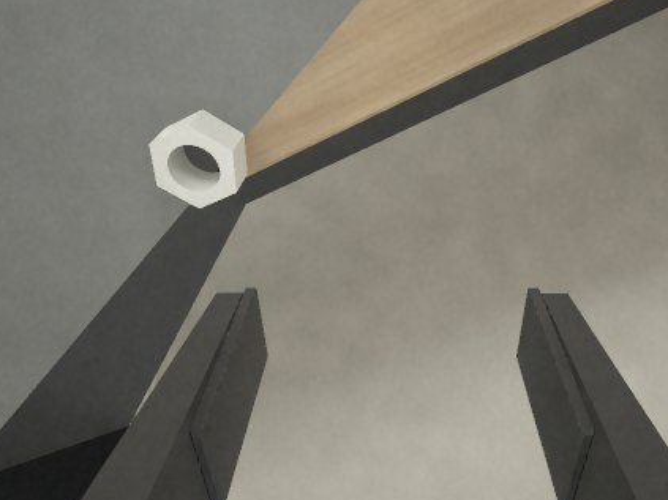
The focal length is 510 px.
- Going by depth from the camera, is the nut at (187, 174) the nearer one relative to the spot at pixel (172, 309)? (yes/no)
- yes
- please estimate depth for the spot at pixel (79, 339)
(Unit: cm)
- 172.6 centimetres, roughly.
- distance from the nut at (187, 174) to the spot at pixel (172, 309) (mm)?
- Around 1455 millimetres, point to point.
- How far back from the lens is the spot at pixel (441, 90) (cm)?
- Roughly 109.9 centimetres from the viewpoint.
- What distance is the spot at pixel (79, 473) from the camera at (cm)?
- Roughly 189.9 centimetres.
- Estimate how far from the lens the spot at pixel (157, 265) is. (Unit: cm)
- Roughly 150.5 centimetres.
